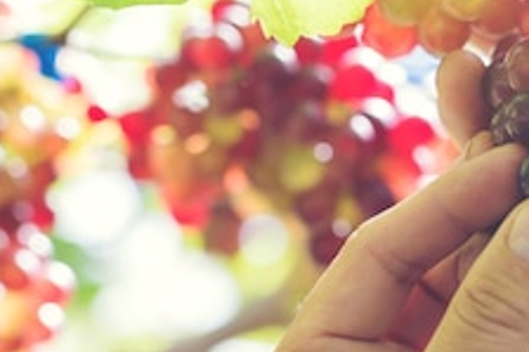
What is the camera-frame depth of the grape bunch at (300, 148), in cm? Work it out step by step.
Edge pixels: (190, 30), (369, 217)
True size across the line of sight ≈ 8.7 cm
Size in pixels = √((369 − 190)² + (217 − 30)²) = 259 px
Focal length ≈ 1670 px
Distance from the camera = focal length × true size ÷ size in pixels = 1670 × 8.7 ÷ 259 = 56.1 cm
